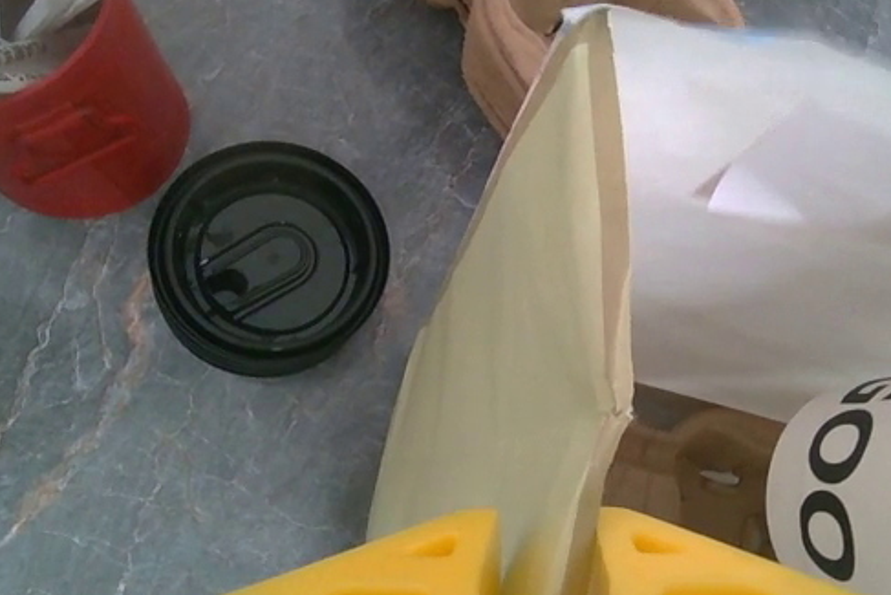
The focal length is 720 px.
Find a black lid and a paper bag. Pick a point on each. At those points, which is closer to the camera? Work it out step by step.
Black lid: pixel (268, 242), depth ≈ 29.6 cm
Paper bag: pixel (511, 418), depth ≈ 11.0 cm
Compare the depths: 11.0 < 29.6
Closer: paper bag
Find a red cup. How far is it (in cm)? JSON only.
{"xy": [85, 143], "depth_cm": 25.9}
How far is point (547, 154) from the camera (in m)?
0.111
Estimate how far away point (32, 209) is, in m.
0.316
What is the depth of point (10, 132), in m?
0.232
